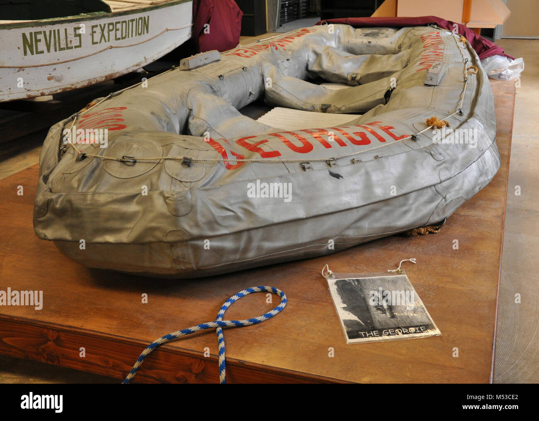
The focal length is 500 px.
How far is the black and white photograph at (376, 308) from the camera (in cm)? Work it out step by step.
Opposite edges: (327, 279), (440, 334)
Actual span ~ 33.4 cm
Span in the image = sqrt((440 - 327)**2 + (334 - 279)**2) = 126 px
Depth = focal length * actual span / span in the image = 500 * 33.4 / 126 = 132.5 cm
